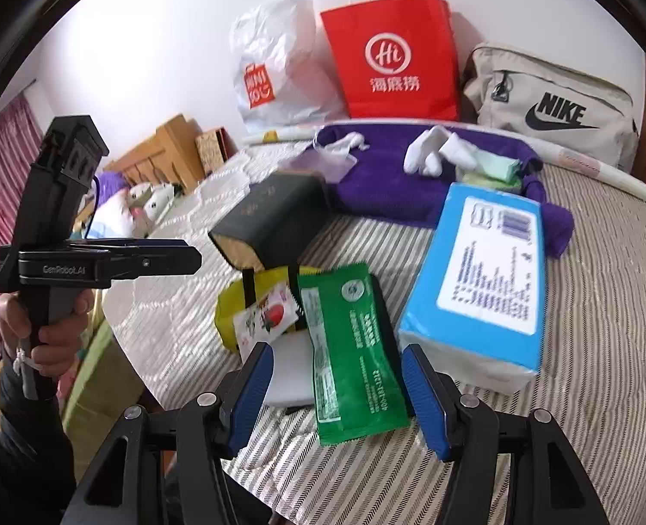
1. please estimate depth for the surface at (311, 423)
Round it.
17 centimeters
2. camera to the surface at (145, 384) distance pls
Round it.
23 centimeters
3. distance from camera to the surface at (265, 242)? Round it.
24 centimeters
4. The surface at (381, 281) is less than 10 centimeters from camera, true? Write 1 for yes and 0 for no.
0
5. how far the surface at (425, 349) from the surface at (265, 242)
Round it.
16 centimeters
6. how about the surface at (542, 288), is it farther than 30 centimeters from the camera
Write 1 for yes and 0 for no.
0
